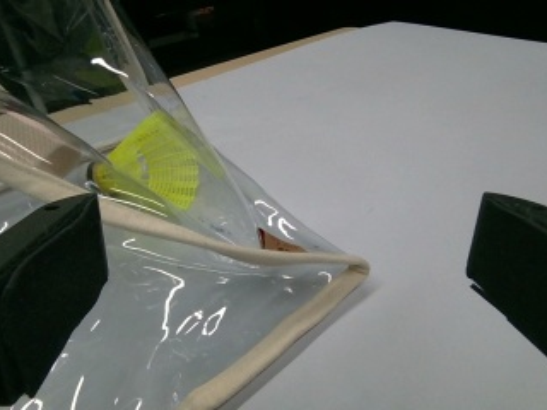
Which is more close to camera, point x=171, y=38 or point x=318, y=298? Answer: point x=318, y=298
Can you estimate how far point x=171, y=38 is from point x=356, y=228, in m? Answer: 1.385
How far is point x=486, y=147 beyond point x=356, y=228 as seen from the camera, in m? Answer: 0.073
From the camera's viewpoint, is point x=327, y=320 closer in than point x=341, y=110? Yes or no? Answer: Yes
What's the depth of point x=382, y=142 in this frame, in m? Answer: 0.314
